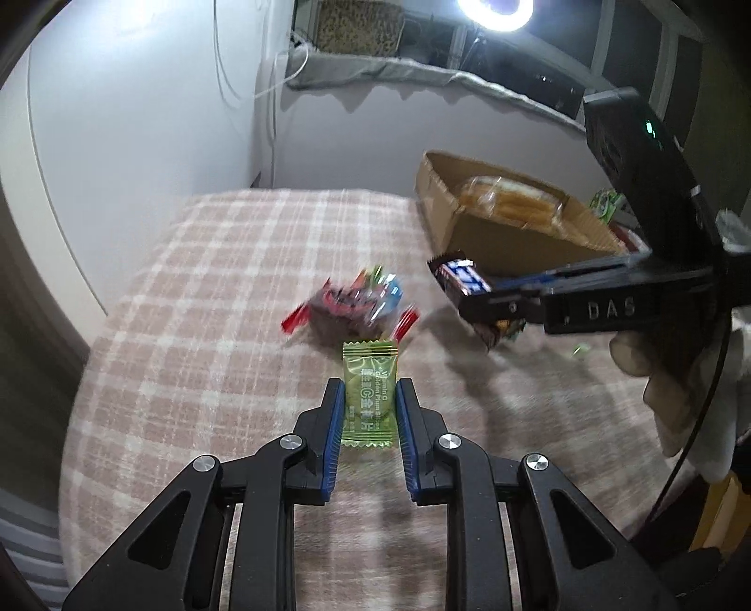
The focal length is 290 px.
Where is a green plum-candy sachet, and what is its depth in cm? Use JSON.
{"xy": [369, 376], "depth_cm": 12.0}
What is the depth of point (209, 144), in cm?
34.3
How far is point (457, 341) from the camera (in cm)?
20.3
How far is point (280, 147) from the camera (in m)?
0.628
